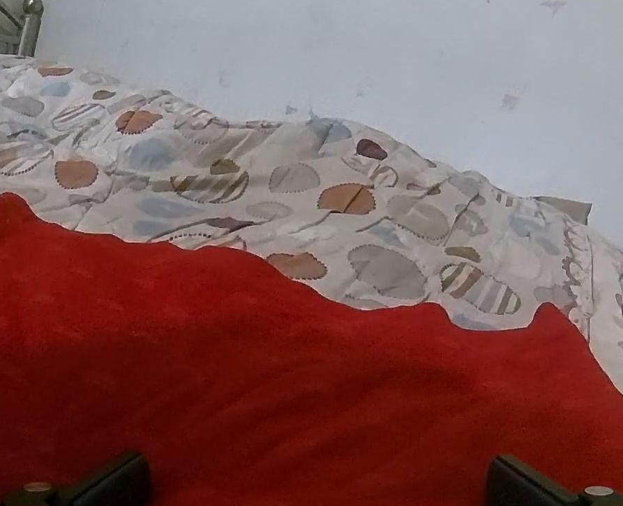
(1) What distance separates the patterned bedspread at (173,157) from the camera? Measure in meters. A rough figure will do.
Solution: 0.6
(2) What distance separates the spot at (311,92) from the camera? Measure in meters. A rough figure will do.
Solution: 1.5
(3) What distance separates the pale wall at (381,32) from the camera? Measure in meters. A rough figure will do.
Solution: 1.4
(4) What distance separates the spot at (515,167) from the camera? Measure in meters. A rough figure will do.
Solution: 1.4
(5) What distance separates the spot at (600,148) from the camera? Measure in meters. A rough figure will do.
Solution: 1.3
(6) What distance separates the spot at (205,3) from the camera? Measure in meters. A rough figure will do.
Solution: 1.5
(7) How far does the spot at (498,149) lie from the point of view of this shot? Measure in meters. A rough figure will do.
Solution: 1.4
